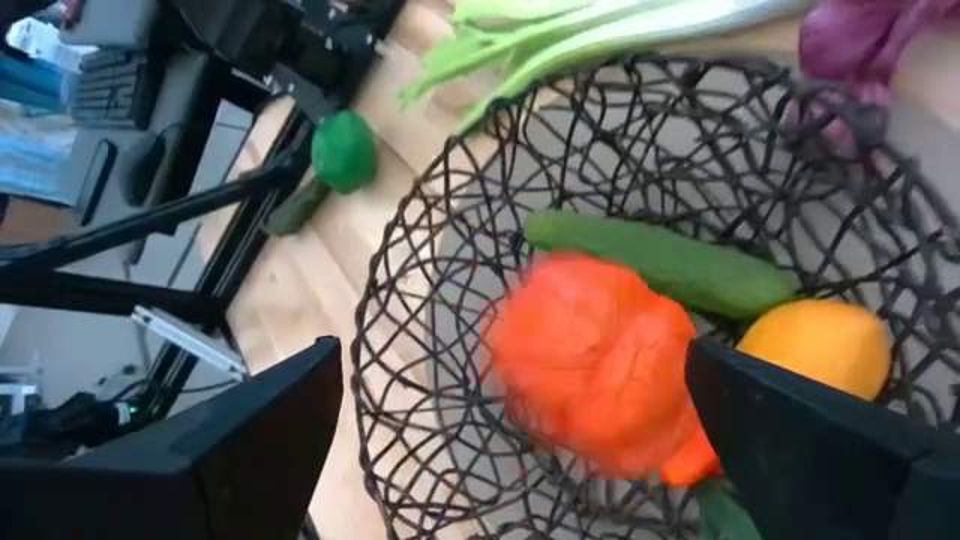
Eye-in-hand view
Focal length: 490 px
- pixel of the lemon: [813, 348]
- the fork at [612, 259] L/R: Not in this picture
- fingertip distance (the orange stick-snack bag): Not found
